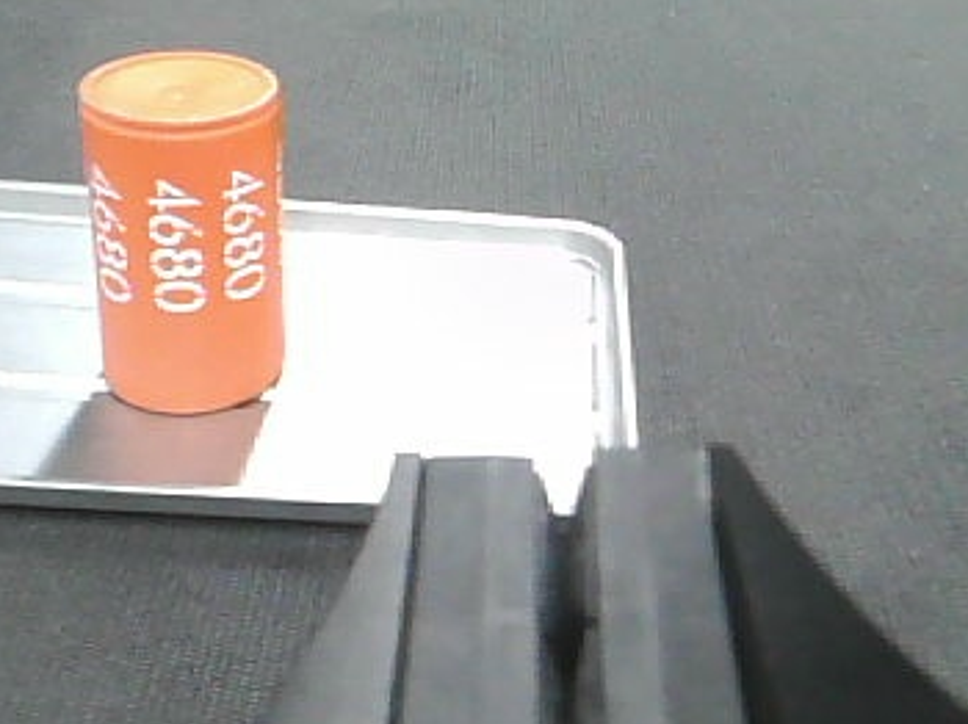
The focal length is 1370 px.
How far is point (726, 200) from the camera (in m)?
0.483
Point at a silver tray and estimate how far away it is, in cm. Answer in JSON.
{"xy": [468, 385], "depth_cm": 36.1}
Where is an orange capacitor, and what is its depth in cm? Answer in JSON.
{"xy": [181, 230], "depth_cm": 32.2}
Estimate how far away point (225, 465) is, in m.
0.322
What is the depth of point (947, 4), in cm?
70.5
